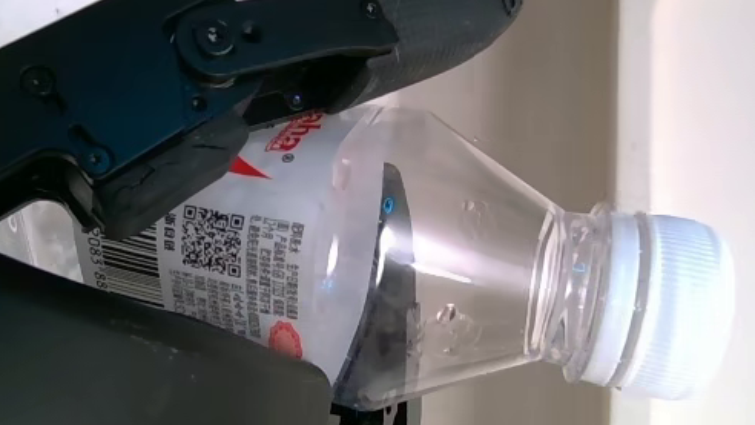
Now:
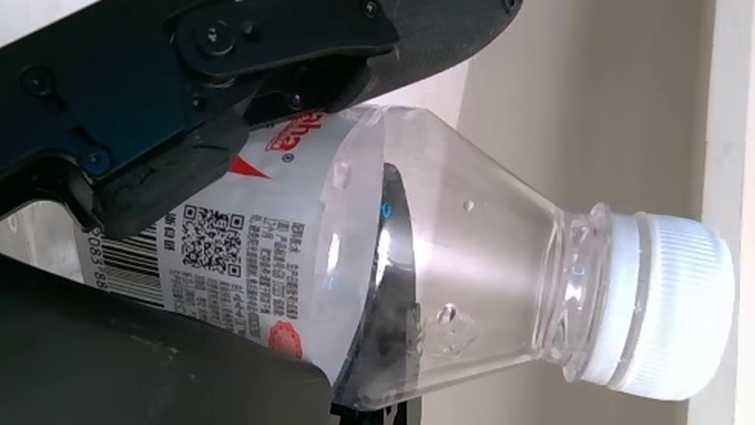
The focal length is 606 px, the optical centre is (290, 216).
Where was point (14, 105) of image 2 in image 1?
on the gripper
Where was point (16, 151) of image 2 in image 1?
on the gripper
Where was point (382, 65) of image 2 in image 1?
on the gripper
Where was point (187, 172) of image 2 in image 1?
on the gripper
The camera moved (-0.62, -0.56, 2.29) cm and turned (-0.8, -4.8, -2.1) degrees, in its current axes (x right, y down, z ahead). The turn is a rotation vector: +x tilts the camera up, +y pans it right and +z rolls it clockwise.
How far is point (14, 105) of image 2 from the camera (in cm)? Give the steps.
Match in image 1: it moves with the camera, so can't triangulate
Depth ≈ 7.3 cm
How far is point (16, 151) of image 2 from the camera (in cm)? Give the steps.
Match in image 1: it moves with the camera, so can't triangulate
Depth ≈ 7.2 cm
